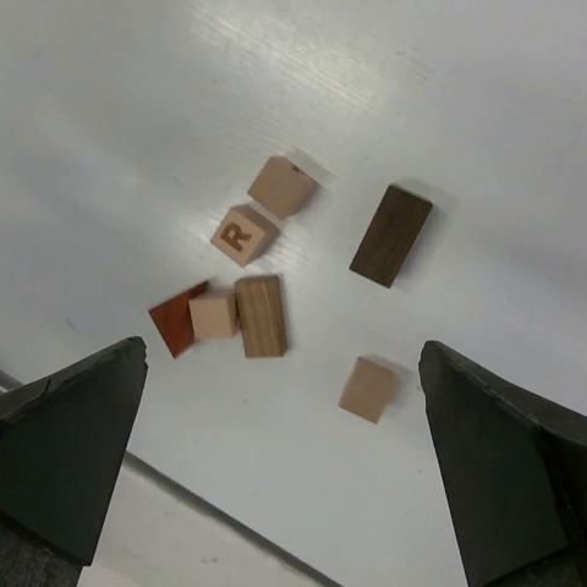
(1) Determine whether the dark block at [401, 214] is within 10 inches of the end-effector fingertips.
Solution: Yes
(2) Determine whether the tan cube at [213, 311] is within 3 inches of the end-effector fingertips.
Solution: No
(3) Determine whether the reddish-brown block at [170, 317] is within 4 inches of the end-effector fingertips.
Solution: No
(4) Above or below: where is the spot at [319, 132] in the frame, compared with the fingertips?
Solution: Above
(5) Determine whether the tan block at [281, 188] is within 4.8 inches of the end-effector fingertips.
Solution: No
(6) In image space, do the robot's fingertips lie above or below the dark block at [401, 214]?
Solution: Below
